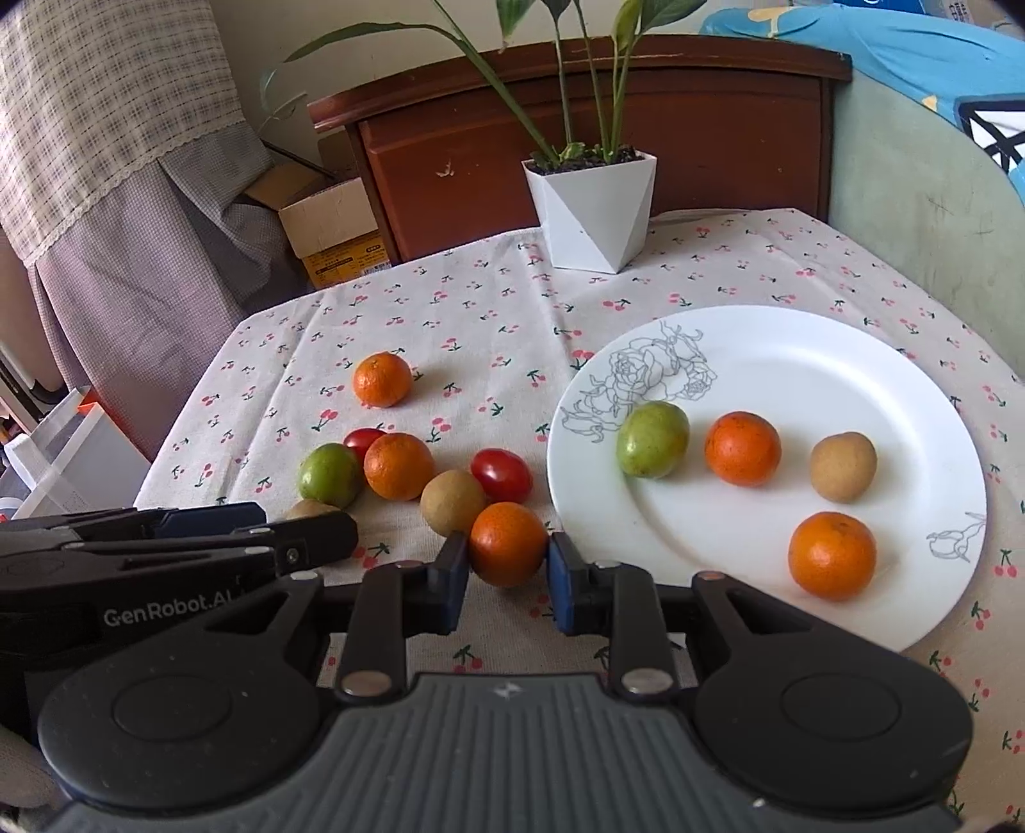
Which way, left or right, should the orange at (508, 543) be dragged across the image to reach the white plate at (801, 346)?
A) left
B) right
B
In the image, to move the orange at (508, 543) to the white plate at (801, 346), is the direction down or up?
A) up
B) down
A
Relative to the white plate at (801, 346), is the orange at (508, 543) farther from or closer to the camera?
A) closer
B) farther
A
